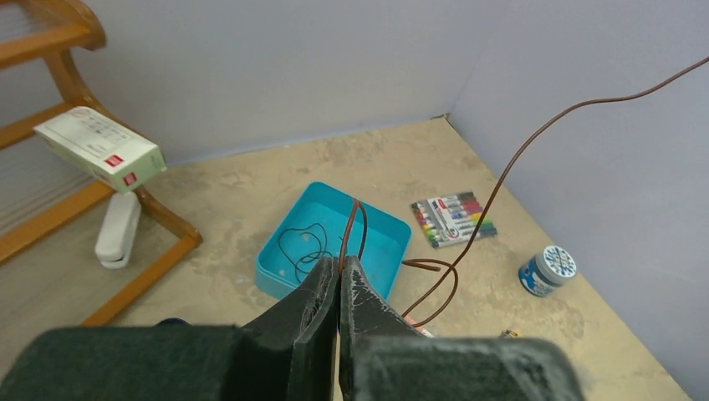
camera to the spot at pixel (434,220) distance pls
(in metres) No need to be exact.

0.65 m

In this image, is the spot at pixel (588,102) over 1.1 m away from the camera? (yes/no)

No

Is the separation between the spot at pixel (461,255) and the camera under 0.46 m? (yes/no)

No

